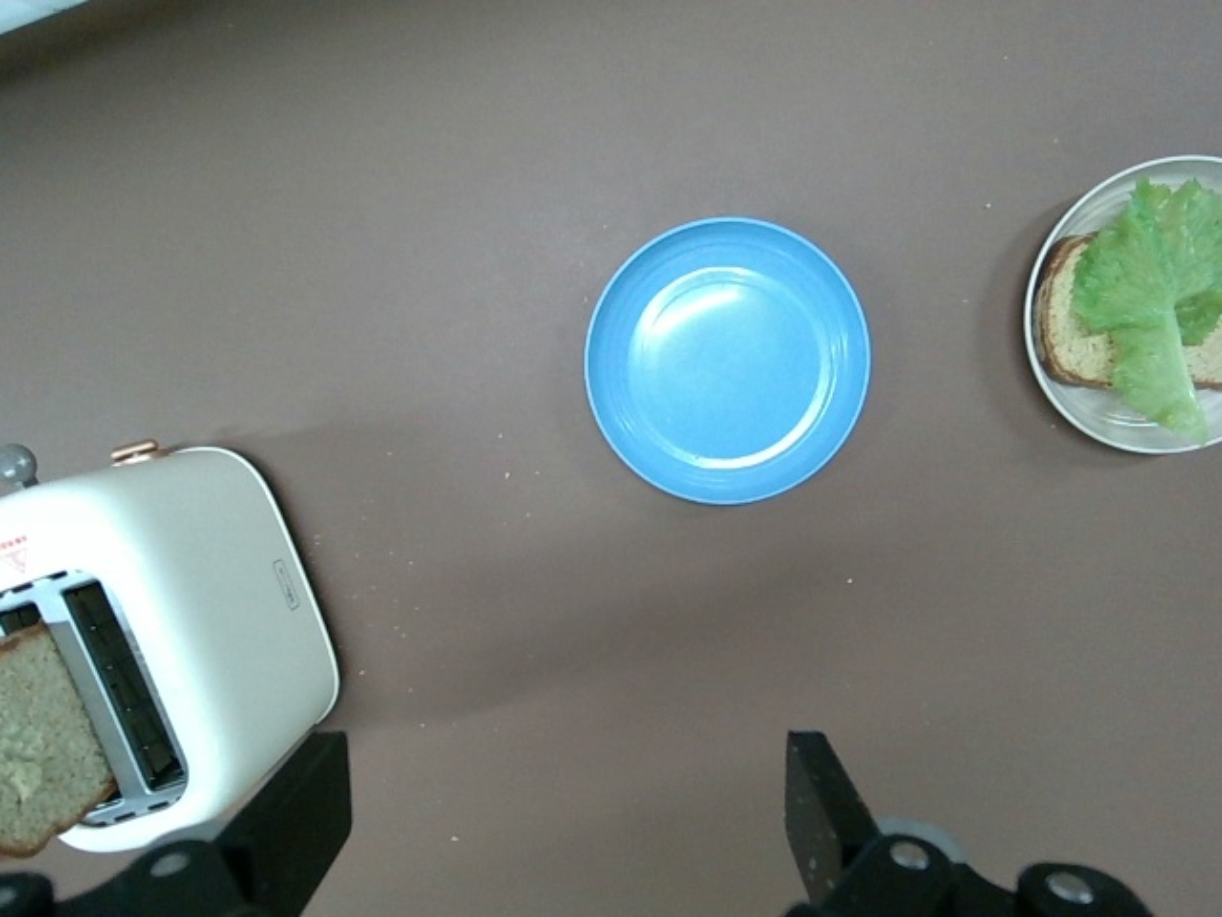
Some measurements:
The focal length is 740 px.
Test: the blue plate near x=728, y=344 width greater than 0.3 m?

No

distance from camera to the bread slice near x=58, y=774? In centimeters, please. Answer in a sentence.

The range from the camera to the bread slice near x=58, y=774 is 40.3 cm.

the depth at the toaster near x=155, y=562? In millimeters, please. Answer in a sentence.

The camera sees the toaster near x=155, y=562 at a depth of 422 mm.

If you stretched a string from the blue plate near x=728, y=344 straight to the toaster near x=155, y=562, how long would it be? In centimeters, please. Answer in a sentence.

The real-world distance between the blue plate near x=728, y=344 and the toaster near x=155, y=562 is approximately 39.0 cm.

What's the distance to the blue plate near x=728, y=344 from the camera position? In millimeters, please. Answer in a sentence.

The camera sees the blue plate near x=728, y=344 at a depth of 532 mm.

